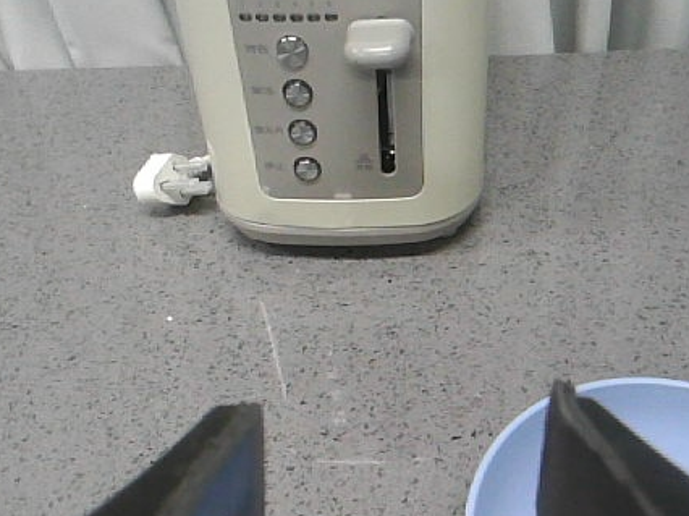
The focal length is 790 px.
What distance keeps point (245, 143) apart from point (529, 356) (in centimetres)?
17.3

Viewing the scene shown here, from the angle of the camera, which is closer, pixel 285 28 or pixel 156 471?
pixel 156 471

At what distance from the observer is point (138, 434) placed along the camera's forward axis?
356 mm

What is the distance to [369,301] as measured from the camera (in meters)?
0.410

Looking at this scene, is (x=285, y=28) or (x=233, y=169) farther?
(x=233, y=169)

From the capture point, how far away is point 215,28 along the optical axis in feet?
1.172

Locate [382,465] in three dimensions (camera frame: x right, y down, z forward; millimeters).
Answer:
(16, 87, 332)

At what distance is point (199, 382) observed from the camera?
37.7cm

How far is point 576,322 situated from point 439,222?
0.288ft

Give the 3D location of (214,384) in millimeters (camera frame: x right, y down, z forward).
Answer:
(-61, 59, 375)

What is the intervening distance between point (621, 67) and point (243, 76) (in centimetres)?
34.5

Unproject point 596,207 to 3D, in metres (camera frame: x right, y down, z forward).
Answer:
(0.147, -0.029, 0.457)

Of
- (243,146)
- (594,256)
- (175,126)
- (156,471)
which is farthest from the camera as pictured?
(175,126)

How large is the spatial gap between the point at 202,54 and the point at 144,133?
208 mm

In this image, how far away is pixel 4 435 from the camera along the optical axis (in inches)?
14.29

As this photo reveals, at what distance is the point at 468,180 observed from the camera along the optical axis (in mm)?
412

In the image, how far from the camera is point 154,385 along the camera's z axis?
379 millimetres

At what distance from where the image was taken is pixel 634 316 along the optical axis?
38.6 centimetres

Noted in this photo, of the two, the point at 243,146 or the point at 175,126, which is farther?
the point at 175,126

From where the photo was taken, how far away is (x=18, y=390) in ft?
1.257

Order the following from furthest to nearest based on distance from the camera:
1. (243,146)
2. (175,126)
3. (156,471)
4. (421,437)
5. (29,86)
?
(29,86) > (175,126) > (243,146) > (421,437) > (156,471)

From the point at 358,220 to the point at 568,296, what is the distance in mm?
116

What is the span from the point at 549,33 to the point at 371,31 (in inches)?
12.71
